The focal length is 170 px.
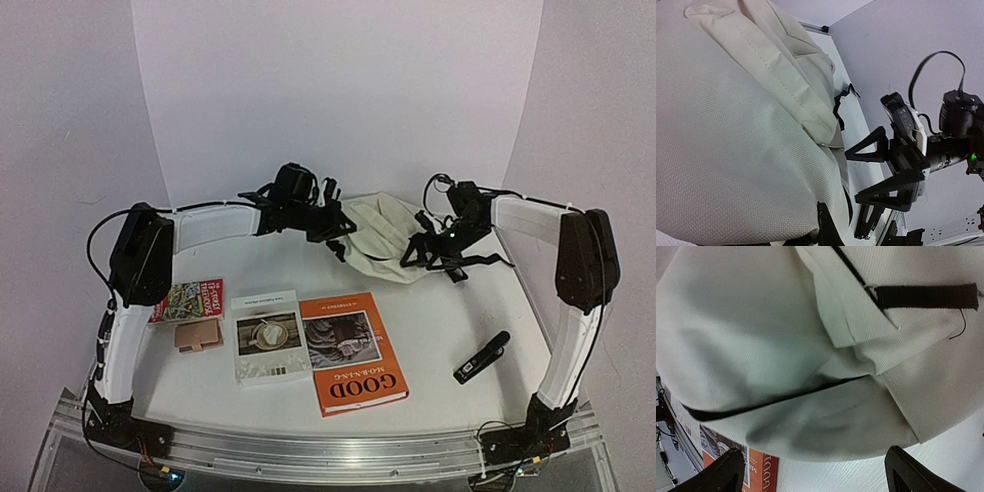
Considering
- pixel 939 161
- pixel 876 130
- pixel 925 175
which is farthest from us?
pixel 876 130

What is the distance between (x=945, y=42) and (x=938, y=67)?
0.269ft

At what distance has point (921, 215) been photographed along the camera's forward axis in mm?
557

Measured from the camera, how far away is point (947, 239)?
306 millimetres

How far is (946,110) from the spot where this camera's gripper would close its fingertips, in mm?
223

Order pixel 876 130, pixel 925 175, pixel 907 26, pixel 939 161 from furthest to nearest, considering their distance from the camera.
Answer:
pixel 907 26, pixel 876 130, pixel 939 161, pixel 925 175

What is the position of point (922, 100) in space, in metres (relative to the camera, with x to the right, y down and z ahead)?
(0.337, -0.060, 0.480)

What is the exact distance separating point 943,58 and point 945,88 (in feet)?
0.298

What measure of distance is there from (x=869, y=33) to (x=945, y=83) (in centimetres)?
29.5

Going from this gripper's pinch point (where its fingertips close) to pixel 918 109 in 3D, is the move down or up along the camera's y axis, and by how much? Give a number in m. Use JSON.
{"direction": "up", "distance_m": 0.083}

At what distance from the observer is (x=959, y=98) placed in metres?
0.177

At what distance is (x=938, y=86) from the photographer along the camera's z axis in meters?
0.438

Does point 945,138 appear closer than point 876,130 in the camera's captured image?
Yes

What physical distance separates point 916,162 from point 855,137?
0.311 meters

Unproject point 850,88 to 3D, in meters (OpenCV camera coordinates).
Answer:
(0.117, -0.102, 0.564)

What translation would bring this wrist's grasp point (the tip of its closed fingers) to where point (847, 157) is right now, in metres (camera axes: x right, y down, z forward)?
(0.054, 0.012, 0.192)

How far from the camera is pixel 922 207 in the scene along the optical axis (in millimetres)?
549

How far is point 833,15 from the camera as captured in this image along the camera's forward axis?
1.688 feet

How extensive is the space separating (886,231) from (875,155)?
418 mm

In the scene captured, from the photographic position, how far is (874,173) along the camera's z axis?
538 mm

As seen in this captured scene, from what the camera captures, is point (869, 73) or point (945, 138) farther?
point (869, 73)

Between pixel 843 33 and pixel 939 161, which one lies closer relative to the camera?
pixel 939 161

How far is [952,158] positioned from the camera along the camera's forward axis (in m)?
0.200

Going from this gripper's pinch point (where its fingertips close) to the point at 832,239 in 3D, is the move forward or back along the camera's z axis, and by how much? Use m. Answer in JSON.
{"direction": "back", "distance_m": 0.036}

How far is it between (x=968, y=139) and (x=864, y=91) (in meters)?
0.413

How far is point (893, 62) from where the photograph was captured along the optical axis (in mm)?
503

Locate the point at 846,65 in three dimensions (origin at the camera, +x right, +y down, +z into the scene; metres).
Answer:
(0.108, -0.194, 0.596)
